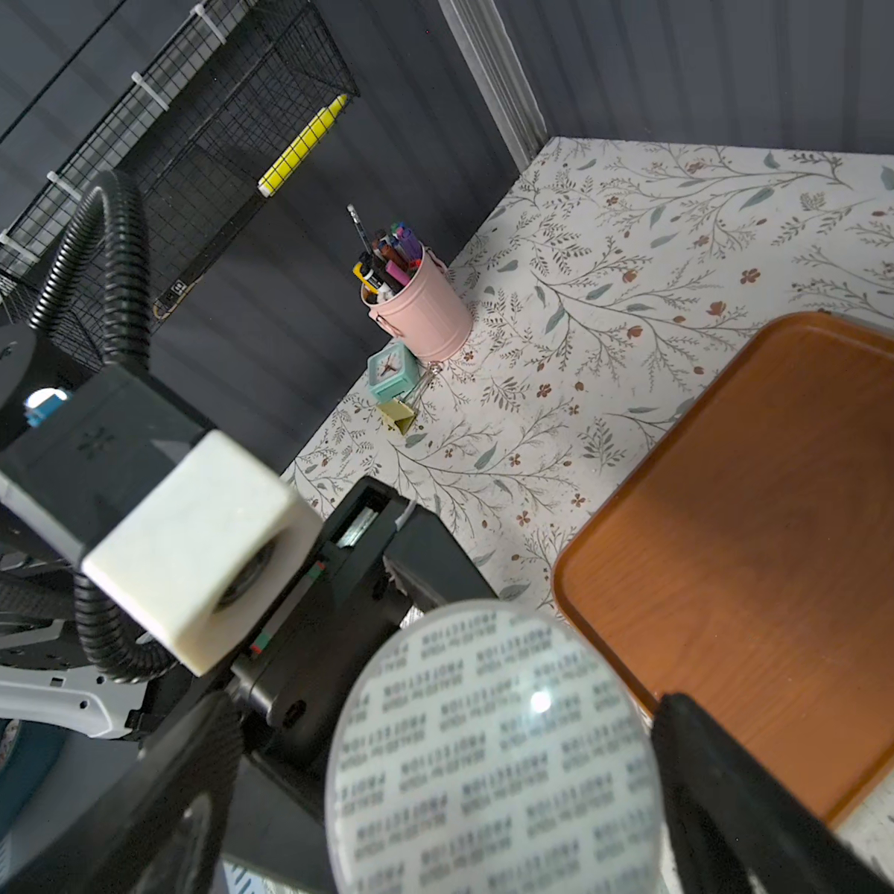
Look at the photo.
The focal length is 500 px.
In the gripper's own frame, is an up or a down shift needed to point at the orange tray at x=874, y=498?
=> down
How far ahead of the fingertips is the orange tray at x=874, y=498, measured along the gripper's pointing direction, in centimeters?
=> 22.0cm
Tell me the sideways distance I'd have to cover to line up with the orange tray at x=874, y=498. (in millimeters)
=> right 277mm
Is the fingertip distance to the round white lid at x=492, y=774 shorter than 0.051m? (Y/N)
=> Y
